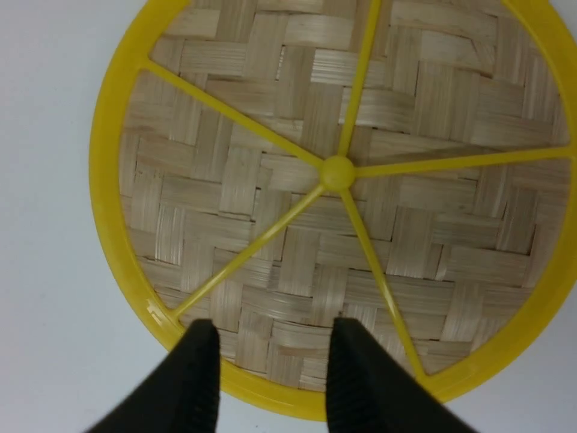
Relative to the camera, point (282, 290) sits at a depth of 23 centimetres.
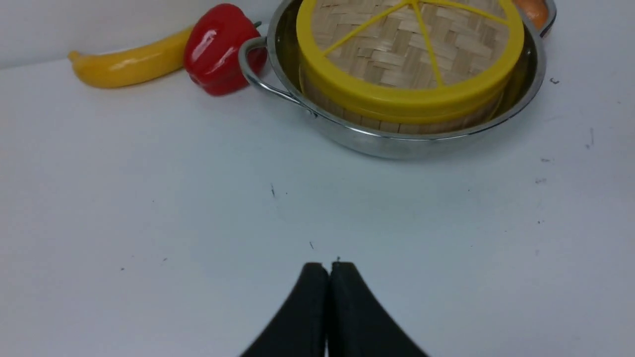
Relative to the camera, point (584, 144) sits at a depth of 46 centimetres.
